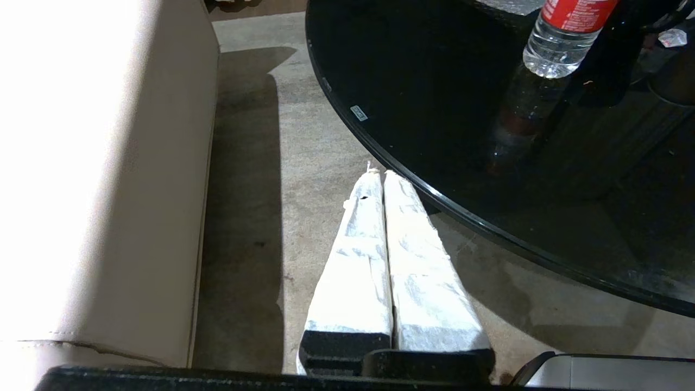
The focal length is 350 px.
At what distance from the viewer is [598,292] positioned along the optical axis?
0.697m

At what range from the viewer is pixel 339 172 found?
0.893 m

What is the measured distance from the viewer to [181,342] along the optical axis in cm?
50.4

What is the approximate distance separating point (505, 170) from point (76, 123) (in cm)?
48.7

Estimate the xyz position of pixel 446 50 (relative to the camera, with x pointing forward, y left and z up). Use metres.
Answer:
(0.461, -0.131, 0.201)

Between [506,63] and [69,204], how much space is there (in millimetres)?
526

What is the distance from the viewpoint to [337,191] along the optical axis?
862 mm

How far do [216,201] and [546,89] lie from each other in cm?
73.0

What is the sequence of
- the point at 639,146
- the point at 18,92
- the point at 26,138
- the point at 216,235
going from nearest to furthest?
the point at 639,146
the point at 26,138
the point at 18,92
the point at 216,235

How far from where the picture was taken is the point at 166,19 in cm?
58.4

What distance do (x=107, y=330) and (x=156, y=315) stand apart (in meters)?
0.097

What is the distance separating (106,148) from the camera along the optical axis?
404 millimetres

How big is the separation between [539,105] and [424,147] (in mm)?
153

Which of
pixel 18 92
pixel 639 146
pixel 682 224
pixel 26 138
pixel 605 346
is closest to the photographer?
pixel 682 224

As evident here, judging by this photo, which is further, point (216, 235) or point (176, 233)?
point (216, 235)

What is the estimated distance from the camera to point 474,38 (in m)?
0.473

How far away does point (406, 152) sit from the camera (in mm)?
368

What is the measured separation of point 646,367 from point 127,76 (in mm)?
738

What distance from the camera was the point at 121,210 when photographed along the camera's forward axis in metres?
0.395

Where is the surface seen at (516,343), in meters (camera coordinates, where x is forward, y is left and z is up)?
(0.657, -0.319, -0.264)

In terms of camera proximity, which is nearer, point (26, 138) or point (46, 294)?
point (46, 294)

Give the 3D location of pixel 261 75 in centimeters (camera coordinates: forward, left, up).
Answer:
(111.4, 26.9, 40.2)

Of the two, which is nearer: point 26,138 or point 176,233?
point 26,138
